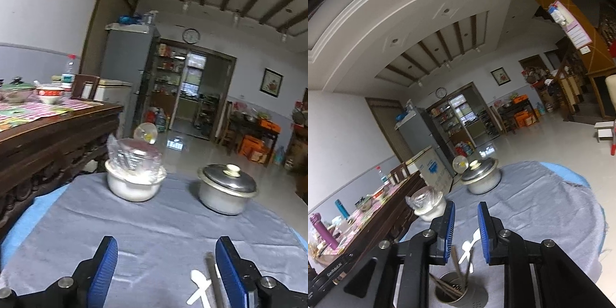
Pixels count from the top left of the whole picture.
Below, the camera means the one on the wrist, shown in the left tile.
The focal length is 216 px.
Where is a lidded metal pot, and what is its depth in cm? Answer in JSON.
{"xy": [227, 190], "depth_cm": 62.9}
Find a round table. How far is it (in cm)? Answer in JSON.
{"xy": [158, 225], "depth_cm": 55.2}
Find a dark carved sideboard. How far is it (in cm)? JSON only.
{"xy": [0, 169], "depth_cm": 33.4}
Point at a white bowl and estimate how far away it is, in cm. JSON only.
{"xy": [134, 187], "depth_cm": 58.7}
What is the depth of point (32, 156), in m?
0.440
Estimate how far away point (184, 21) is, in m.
3.658
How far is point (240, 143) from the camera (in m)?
4.332
